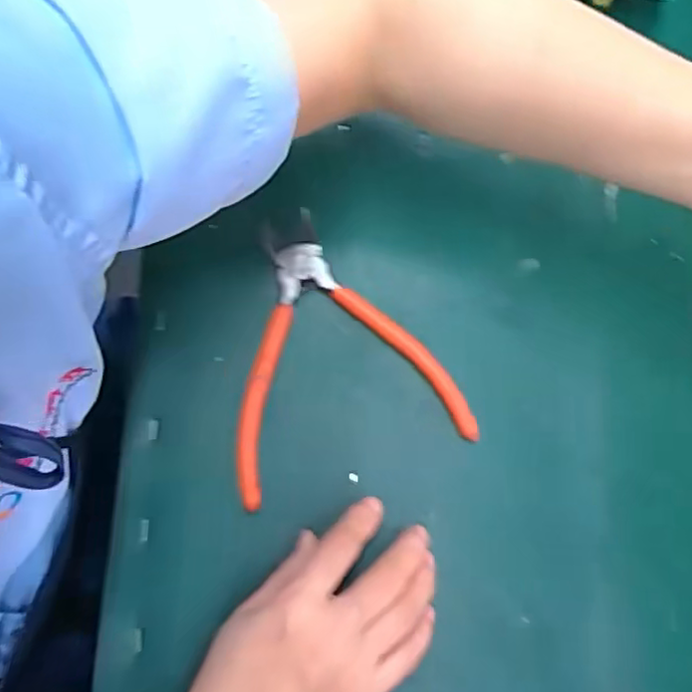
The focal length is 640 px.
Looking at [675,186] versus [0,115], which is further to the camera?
[675,186]

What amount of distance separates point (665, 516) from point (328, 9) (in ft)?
0.944

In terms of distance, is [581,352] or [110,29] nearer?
[110,29]

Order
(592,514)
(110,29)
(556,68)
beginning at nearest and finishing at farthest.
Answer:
(110,29) → (556,68) → (592,514)

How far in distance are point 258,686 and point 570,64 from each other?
0.284 m

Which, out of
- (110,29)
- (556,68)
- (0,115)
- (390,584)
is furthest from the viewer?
(390,584)

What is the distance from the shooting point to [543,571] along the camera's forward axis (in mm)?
321

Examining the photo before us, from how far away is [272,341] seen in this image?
33.5cm

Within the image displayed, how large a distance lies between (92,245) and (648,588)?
0.982ft

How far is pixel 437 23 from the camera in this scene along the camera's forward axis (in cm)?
26.0

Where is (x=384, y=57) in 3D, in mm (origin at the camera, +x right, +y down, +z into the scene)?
(16, -121, 270)

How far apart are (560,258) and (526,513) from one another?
0.140m

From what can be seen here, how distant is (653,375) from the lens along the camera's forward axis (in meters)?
0.339

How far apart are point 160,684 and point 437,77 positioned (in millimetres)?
301

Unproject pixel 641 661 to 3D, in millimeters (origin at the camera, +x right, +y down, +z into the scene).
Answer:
(144, 154, 310)

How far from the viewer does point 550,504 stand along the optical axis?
1.073ft

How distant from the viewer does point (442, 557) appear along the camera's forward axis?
32.2 cm

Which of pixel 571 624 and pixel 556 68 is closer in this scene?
pixel 556 68

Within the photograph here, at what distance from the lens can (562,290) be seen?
1.149 ft

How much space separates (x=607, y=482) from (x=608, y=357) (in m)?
0.066

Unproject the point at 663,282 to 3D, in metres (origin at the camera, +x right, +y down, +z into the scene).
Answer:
(0.176, -0.035, 0.352)

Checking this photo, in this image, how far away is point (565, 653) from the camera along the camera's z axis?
12.32 inches

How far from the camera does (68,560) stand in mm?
452
